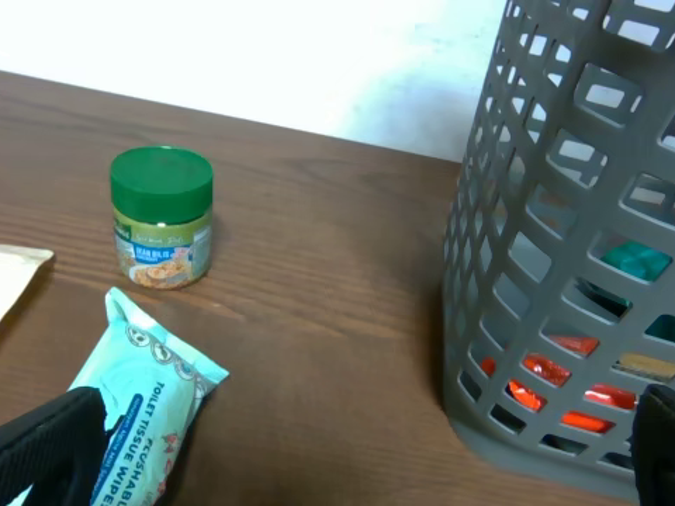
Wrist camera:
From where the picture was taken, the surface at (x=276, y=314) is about 0.34m away.
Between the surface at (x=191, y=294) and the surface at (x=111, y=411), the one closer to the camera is the surface at (x=111, y=411).
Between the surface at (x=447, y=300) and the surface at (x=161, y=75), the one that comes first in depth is the surface at (x=447, y=300).
